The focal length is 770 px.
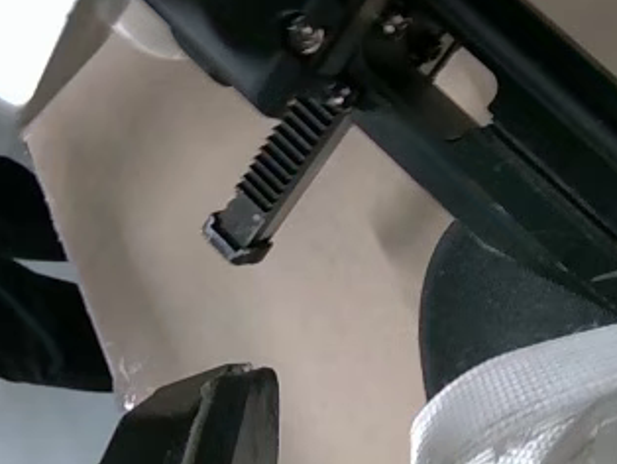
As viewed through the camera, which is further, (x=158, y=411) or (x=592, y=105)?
(x=592, y=105)

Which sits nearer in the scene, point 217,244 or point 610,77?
point 610,77

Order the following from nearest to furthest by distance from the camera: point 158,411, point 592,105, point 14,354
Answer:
point 158,411 → point 592,105 → point 14,354

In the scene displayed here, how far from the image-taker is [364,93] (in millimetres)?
114

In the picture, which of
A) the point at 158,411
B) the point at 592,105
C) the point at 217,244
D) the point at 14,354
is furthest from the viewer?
the point at 14,354

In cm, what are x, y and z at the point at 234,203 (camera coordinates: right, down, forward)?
(-1.4, -0.5, 15.6)

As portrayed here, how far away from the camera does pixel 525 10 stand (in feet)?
0.362

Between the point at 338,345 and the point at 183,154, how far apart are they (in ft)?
0.250

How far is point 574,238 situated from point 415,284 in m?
0.062

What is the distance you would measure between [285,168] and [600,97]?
58 millimetres

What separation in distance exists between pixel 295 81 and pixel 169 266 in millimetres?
123

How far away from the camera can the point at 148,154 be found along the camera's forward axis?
0.757 feet

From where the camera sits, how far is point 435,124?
115mm

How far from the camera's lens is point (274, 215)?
0.153 meters

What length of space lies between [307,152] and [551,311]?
0.164ft

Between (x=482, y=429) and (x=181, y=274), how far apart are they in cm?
13.3

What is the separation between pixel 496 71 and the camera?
0.365 feet

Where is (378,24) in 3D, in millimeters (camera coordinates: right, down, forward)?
(10, -29, 110)

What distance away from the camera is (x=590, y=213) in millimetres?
107

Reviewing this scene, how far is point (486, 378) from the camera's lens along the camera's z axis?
0.098 m

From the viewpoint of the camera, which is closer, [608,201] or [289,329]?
[608,201]

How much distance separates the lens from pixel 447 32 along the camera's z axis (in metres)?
0.115

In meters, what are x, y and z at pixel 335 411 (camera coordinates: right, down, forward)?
(0.006, 0.043, 0.177)
